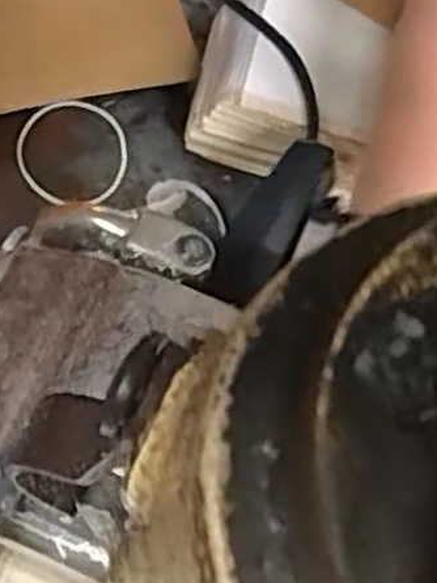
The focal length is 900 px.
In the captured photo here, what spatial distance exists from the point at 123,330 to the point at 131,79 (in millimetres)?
195

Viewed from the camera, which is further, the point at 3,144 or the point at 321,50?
the point at 3,144

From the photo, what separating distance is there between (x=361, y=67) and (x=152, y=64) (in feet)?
0.313

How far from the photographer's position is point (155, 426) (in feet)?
0.284

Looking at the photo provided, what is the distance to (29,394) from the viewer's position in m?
0.231

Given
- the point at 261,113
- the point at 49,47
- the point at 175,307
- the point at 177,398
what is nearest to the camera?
the point at 177,398

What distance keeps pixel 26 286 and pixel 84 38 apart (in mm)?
189

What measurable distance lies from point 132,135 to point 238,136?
6.4 centimetres

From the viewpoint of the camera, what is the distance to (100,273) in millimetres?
247

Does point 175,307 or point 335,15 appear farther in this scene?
point 335,15

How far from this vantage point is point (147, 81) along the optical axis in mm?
401

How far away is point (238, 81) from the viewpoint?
0.360m

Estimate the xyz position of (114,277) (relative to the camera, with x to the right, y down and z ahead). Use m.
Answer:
(-0.029, -0.004, 0.245)

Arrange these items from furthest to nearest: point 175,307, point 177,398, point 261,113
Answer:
point 261,113
point 175,307
point 177,398

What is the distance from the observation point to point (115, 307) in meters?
0.241

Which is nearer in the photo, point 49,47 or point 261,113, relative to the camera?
point 261,113

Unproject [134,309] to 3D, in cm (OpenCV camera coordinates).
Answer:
(-2.3, 0.5, 24.0)

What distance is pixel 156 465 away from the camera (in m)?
0.086

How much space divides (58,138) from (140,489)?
0.342m

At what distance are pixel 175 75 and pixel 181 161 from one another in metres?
0.040

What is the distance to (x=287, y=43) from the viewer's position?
1.187ft

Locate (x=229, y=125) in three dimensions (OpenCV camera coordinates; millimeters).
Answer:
(5, -69, 370)

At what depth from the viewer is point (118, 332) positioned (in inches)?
9.31
